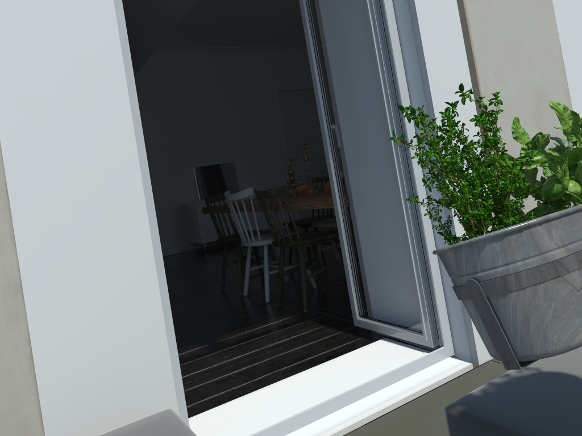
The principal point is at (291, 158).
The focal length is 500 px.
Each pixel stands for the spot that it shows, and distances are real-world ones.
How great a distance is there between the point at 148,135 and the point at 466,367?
6275 millimetres

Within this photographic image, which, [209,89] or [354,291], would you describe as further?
[209,89]

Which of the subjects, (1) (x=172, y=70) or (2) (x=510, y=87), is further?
(1) (x=172, y=70)

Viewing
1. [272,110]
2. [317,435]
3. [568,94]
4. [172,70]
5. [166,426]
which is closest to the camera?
[166,426]

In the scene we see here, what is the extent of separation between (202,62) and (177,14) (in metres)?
2.91

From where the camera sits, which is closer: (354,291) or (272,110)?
(354,291)

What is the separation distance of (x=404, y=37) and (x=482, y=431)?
5.21 ft

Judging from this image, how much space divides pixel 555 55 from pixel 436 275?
1.20 m

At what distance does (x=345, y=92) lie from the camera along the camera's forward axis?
1603 centimetres

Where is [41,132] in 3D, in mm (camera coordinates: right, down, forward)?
(-654, -68, 1310)

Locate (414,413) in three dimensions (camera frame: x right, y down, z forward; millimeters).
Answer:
(426, 881, 1727)

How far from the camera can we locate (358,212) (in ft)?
50.0

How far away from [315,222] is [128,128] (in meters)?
3.07

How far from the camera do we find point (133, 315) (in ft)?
4.51

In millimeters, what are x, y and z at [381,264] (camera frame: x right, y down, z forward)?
(2740, 3203, 15127)

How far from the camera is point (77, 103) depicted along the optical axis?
136 centimetres

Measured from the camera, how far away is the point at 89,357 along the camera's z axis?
131cm

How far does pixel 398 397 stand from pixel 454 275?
1380 millimetres

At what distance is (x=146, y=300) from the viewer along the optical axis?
140 cm

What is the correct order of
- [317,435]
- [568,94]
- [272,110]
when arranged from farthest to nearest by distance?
[272,110], [568,94], [317,435]

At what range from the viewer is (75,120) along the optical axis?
1355 millimetres

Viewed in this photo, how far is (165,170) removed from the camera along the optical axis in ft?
24.7

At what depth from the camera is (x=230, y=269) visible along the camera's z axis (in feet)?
17.3
